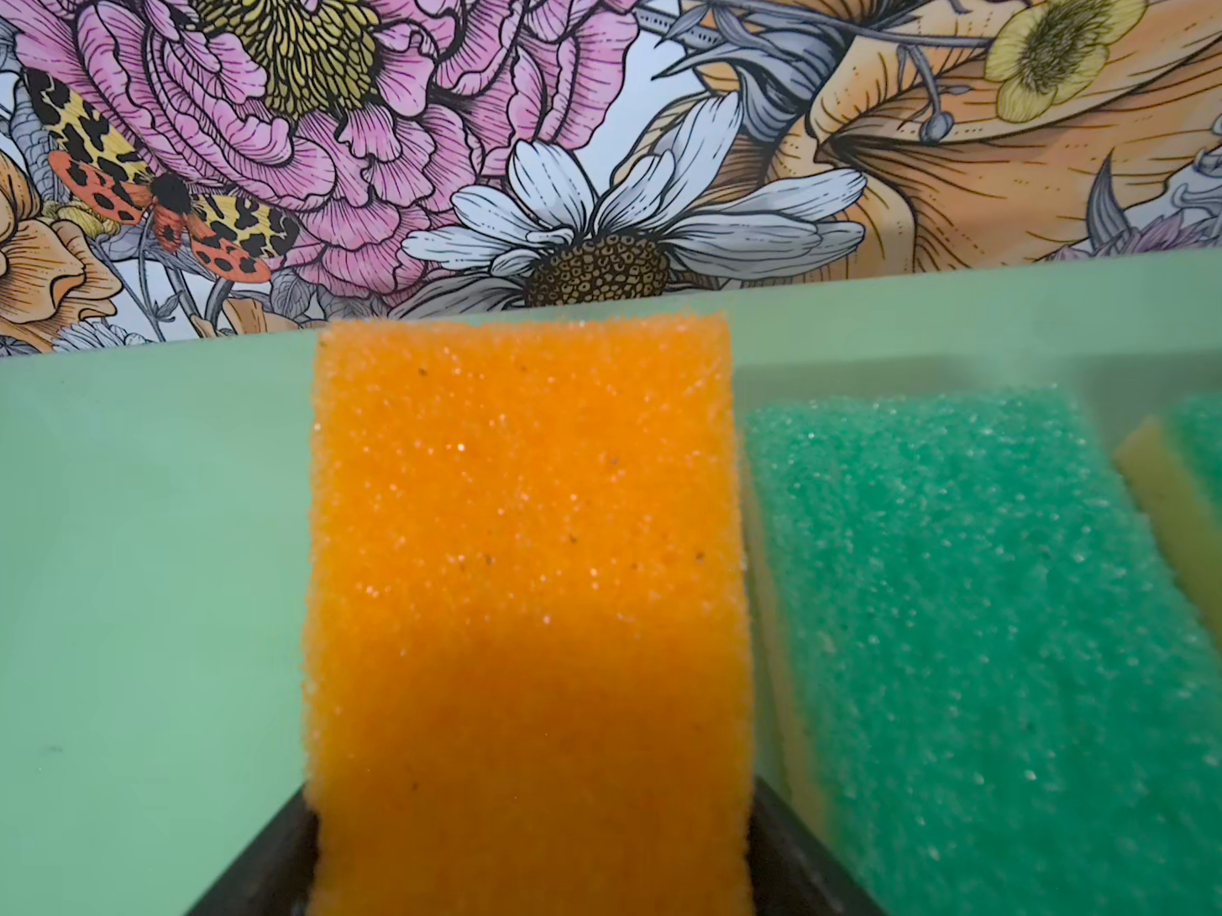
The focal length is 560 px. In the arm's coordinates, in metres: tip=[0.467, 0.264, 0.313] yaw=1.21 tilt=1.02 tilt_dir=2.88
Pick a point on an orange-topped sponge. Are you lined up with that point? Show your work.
Orange-topped sponge: at (524, 561)
Going straight down, the gripper lands at: (542, 815)
Error right in the image ≈ 0.005 m, ignoring height (the point only appears left of the landing spot because of the viewpoint)
Error up in the image ≈ 0.026 m
Image right, in the arm's axes = (cos(yaw), sin(yaw)) = (cos(1.21), sin(1.21)) = (0.353, 0.936)
Image up, in the arm's axes = (-sin(yaw), cos(yaw)) = (-0.936, 0.353)
Move = error right × image right + error up × image up = 0.005 × (0.353, 0.936) + 0.026 × (-0.936, 0.353) = (-0.023, 0.014) m
Goal = tip + move = (0.467, 0.264) + (-0.023, 0.014) = (0.444, 0.278) m
Distance to move = √((-0.023)² + 0.014²) = 0.027 m
Lined up (within 0.02 m)? 0.027 ≥ 0.02, so no
